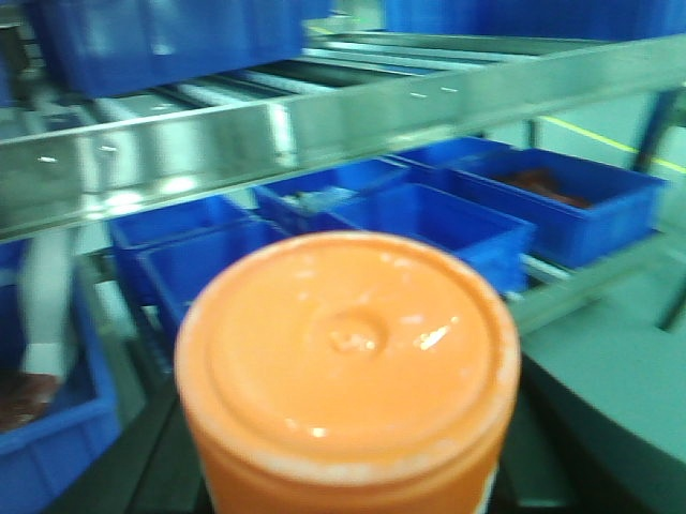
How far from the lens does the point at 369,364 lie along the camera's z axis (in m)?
0.08

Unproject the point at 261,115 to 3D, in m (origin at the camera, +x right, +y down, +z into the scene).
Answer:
(-0.097, -0.149, 0.635)

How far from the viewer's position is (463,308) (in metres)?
0.09

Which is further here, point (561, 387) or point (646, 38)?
point (646, 38)

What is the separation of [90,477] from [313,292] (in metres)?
0.04

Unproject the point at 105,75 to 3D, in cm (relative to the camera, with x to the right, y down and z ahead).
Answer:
(-33.6, -23.4, 76.0)

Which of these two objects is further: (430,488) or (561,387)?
(561,387)

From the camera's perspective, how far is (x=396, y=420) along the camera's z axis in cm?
7.4

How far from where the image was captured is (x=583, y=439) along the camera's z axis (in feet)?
0.26

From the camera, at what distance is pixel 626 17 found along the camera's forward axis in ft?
3.14

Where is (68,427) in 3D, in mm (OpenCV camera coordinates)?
(-375, 259, 731)

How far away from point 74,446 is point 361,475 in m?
0.82

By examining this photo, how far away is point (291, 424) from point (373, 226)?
1.42 m

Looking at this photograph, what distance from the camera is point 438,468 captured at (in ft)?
0.23

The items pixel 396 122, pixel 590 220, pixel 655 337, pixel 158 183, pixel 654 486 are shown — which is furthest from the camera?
pixel 655 337

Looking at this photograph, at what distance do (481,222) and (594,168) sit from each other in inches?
24.60

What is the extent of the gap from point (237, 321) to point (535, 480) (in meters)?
0.05

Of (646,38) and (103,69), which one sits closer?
(103,69)

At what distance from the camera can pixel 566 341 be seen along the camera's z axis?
1830 millimetres

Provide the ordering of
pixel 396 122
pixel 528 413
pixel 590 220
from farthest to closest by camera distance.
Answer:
pixel 590 220 → pixel 396 122 → pixel 528 413

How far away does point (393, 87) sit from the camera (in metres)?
0.72

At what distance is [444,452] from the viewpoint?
7.2cm
